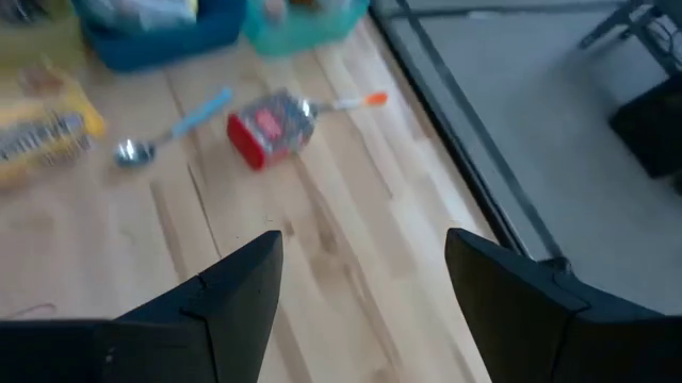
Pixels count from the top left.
Q: How much space is there between your fingertips and the blue-handled spoon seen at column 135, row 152 (millimetres)? Leave out the unit.
A: 352
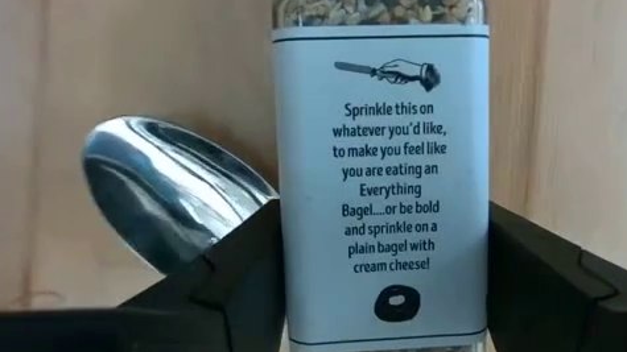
Q: How much space is there between your fingertips and the printed white label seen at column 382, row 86 (millimetres)? Leave out the unit.
A: 41
